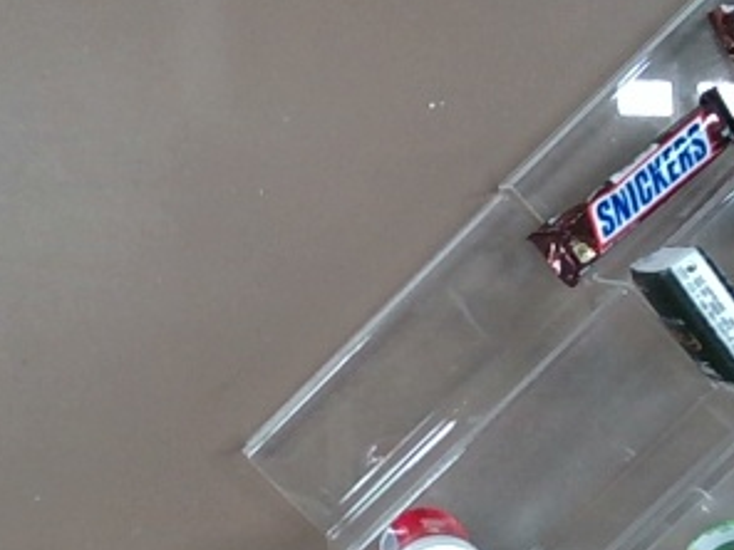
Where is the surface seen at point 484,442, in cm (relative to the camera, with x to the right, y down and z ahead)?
(7.4, 10.5, 61.6)

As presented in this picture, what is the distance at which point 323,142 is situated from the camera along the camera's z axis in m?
0.62

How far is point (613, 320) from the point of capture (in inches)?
24.39

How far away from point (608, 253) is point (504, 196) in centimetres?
7.2

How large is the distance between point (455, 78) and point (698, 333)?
227mm

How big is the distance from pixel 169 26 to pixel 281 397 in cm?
23.9

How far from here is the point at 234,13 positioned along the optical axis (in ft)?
2.01

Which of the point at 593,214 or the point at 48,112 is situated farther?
the point at 48,112

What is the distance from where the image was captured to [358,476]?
61.8cm

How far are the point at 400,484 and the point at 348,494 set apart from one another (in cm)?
3.4

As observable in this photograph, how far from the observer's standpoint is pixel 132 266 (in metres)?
0.61

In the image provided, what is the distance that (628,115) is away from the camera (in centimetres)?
62.3

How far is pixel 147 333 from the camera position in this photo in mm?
613

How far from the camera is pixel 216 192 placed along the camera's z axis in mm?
614

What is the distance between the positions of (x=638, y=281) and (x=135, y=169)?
1.008 ft

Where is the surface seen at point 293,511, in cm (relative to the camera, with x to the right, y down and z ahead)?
(-4.7, 15.2, 62.1)

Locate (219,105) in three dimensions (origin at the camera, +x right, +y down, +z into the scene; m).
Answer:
(-0.091, -0.104, 0.613)

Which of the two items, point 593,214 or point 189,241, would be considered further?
point 189,241

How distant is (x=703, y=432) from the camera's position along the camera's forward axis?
0.62m

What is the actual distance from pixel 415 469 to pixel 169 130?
0.26 m
